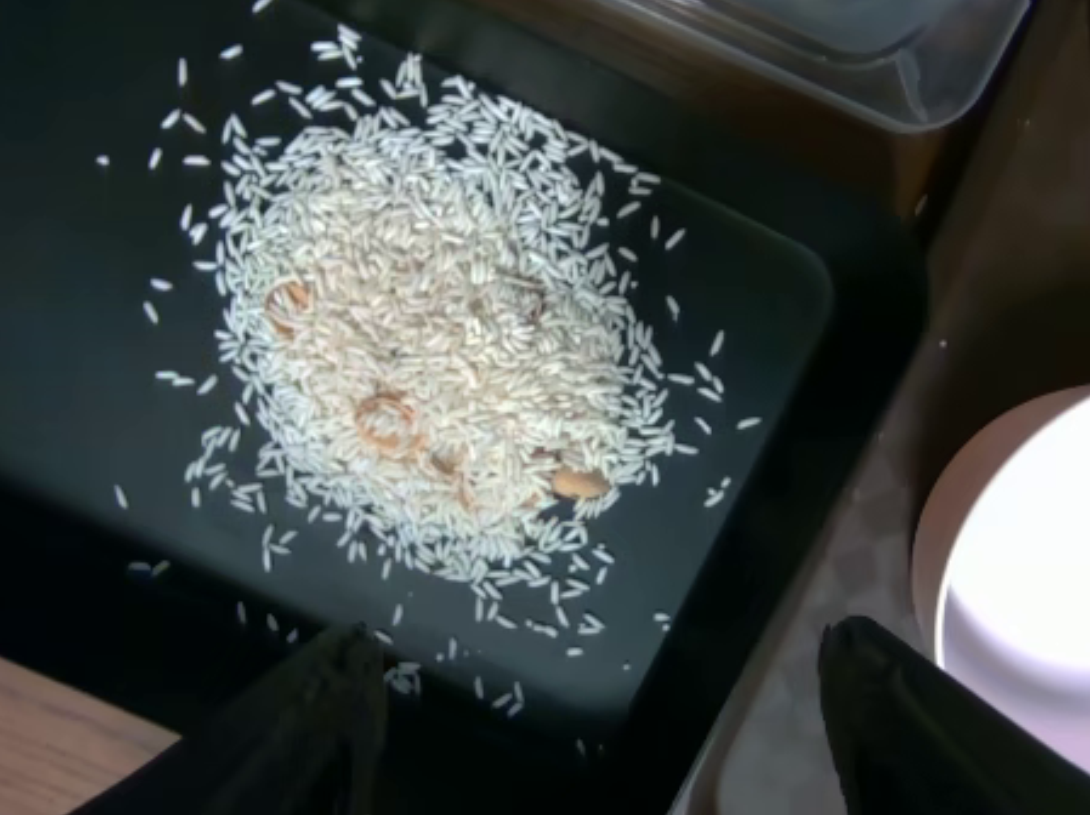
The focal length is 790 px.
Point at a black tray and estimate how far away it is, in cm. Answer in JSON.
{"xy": [3, 413], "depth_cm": 22.1}
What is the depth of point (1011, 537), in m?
0.22
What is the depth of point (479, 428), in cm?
21.3
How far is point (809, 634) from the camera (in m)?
0.23
